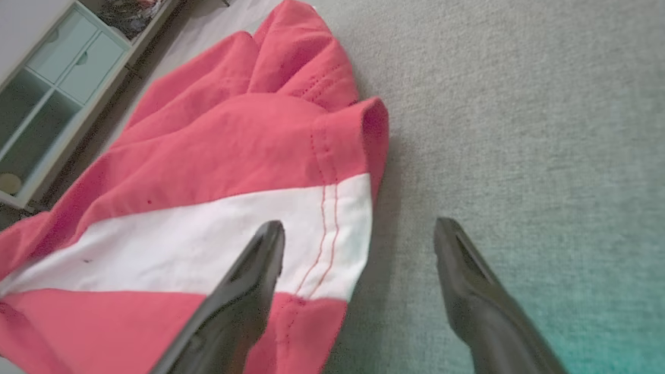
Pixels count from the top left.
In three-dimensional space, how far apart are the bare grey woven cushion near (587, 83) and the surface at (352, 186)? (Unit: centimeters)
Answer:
9.0
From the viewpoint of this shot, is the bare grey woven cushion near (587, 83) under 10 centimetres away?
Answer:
no
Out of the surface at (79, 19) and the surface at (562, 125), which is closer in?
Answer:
surface at (562, 125)
